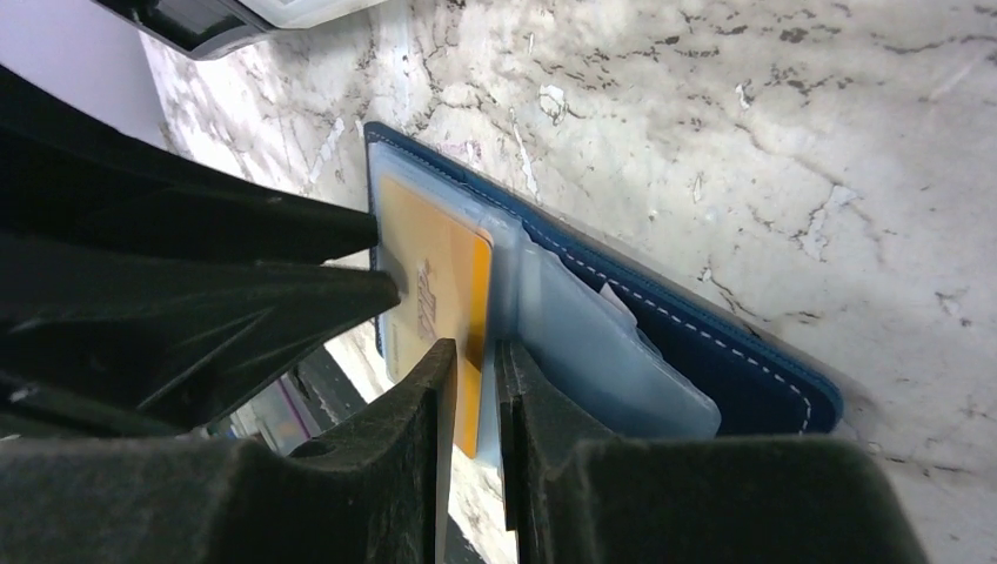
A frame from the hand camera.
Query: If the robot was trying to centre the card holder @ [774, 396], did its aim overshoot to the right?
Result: No
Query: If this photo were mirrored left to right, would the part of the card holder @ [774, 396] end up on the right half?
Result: No
